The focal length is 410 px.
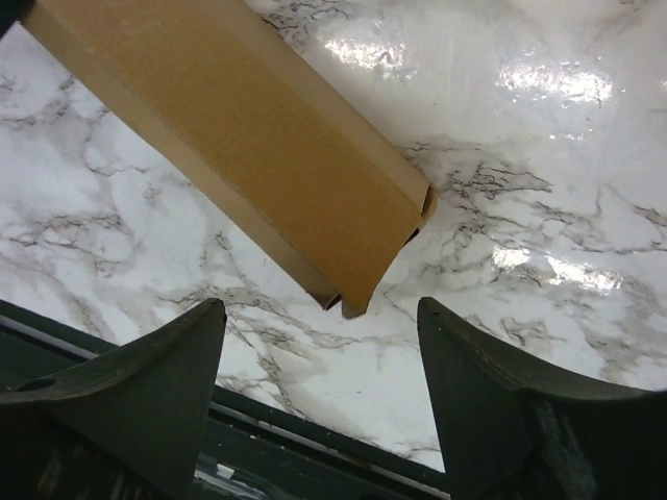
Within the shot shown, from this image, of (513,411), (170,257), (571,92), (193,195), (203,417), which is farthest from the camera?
(170,257)

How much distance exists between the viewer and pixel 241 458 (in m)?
0.344

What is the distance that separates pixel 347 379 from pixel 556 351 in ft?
0.440

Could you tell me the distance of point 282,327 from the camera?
0.949 feet

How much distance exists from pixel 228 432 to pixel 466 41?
12.95 inches

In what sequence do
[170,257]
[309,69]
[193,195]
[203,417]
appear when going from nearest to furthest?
[203,417] → [309,69] → [193,195] → [170,257]

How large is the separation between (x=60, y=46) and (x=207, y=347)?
138 mm

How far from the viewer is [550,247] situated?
221mm

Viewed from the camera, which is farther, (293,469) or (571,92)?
(293,469)

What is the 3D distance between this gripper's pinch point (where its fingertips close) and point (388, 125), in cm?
12.3

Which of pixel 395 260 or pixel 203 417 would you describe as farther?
pixel 395 260

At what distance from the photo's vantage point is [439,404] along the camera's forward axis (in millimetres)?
119

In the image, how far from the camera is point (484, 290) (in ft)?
0.785

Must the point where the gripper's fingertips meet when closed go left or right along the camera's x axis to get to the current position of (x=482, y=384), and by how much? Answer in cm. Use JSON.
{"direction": "right", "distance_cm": 3.6}

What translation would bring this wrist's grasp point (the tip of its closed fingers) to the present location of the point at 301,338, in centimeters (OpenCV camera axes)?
(-1.8, 4.1, 13.9)

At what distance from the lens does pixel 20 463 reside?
0.187 ft

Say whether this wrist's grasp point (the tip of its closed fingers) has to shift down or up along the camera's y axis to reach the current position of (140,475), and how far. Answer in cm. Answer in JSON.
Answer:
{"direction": "down", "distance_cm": 2.7}

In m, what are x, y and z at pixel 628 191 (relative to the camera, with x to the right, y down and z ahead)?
(0.146, -0.030, 0.202)

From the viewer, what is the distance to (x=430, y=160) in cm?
22.5

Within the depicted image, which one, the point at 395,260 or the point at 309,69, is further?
the point at 395,260

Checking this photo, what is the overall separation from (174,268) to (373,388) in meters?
0.168

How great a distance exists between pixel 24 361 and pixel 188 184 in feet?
0.898

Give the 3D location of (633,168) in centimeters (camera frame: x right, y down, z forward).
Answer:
(14.6, -4.1, 19.8)

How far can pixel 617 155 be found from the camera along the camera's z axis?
0.652 feet

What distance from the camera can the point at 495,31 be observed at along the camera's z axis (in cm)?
19.8

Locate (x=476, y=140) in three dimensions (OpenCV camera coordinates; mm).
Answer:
(74, -59, 215)

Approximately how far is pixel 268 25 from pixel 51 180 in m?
0.213
